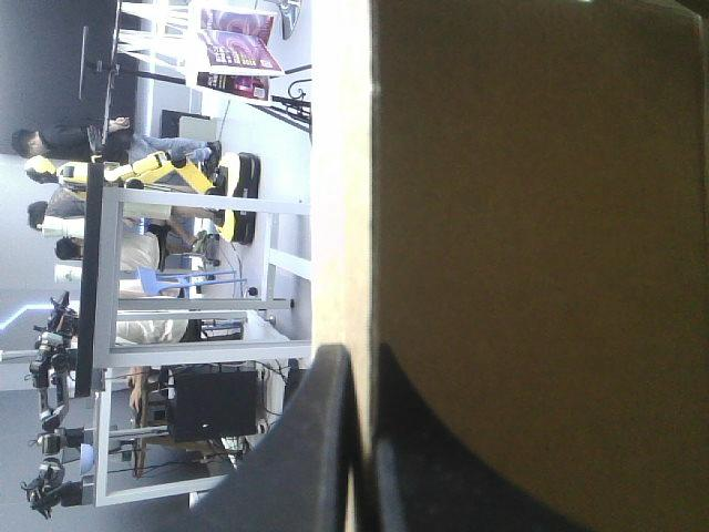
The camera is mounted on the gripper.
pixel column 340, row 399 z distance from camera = 9.2 centimeters
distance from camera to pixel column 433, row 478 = 6.9 centimeters
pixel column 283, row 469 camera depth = 7.2 centimeters
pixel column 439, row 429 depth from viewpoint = 8.2 centimeters
